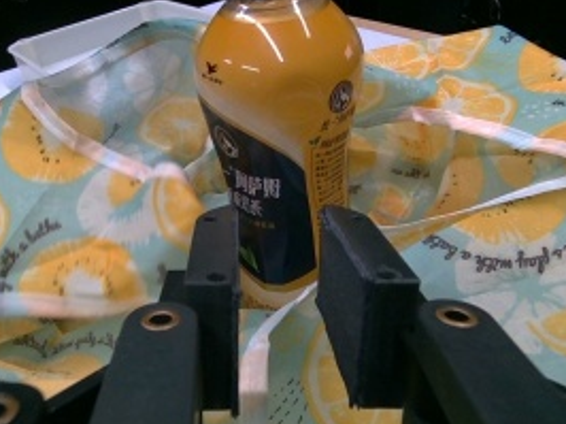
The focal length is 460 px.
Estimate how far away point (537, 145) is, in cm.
17.6
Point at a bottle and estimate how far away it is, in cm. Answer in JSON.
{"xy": [279, 47], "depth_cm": 14.0}
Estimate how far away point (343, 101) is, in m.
0.152
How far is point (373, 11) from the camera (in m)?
1.520
